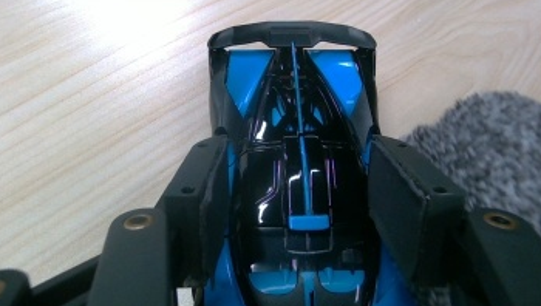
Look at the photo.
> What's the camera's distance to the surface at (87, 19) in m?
0.186 m
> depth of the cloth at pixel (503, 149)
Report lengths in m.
0.146 m
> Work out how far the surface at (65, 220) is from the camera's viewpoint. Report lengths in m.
0.128 m
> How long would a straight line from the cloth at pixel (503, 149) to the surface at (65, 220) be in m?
0.183 m
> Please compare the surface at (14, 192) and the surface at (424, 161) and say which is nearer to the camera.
The surface at (424, 161)
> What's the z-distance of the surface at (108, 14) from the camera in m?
0.189 m
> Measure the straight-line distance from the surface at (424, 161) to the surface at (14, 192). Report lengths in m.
0.149 m
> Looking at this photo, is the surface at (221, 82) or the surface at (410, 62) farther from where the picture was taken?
The surface at (410, 62)
